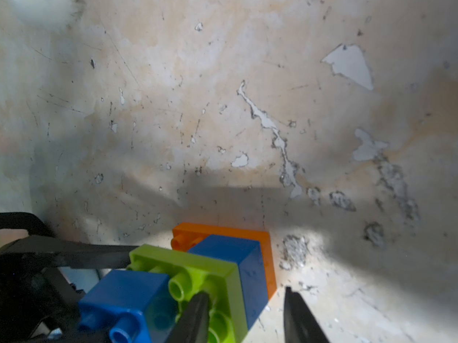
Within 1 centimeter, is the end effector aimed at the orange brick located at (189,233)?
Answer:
no
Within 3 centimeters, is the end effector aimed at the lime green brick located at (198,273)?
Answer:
yes
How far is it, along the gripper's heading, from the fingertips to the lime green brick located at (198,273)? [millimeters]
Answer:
7 millimeters
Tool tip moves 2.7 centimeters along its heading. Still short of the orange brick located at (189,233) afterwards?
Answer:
yes
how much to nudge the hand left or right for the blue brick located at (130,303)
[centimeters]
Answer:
4.1 centimeters left
